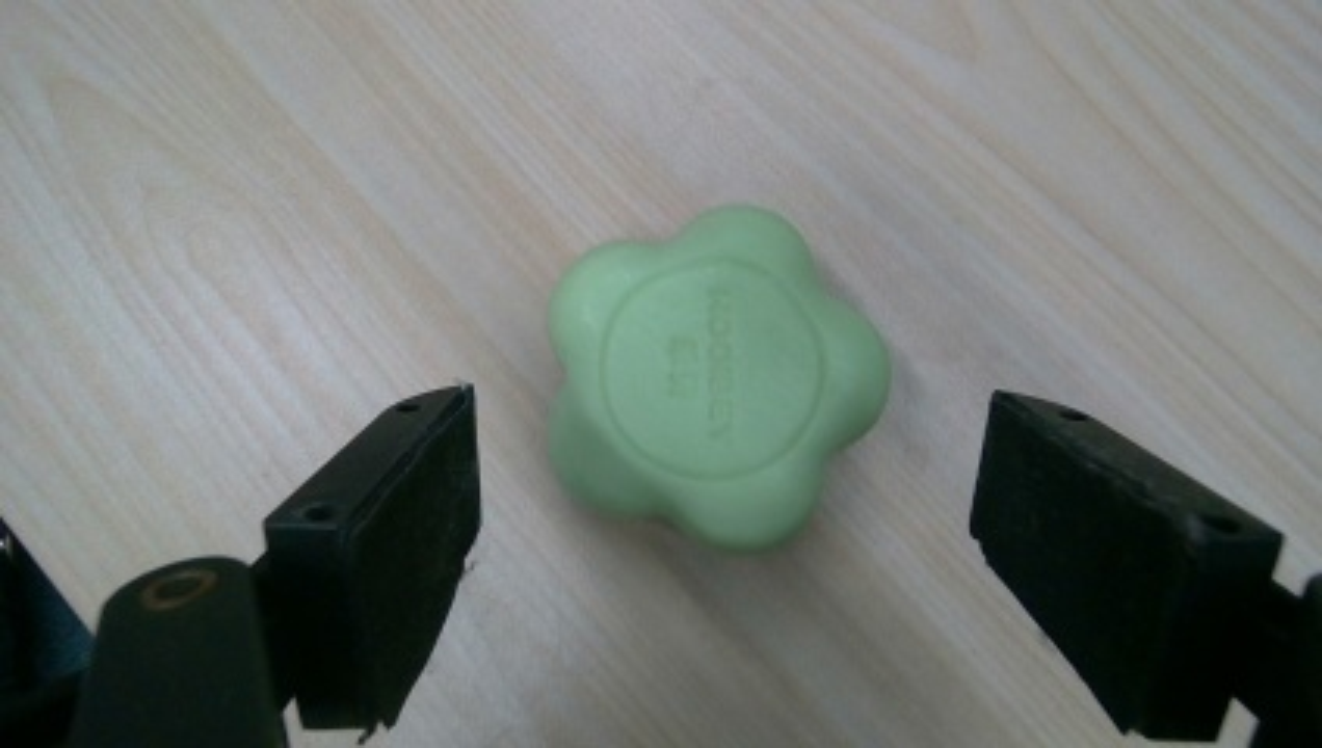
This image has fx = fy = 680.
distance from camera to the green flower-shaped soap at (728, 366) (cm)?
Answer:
11.9 centimeters.
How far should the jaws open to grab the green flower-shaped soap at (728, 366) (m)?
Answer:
0.058 meters.
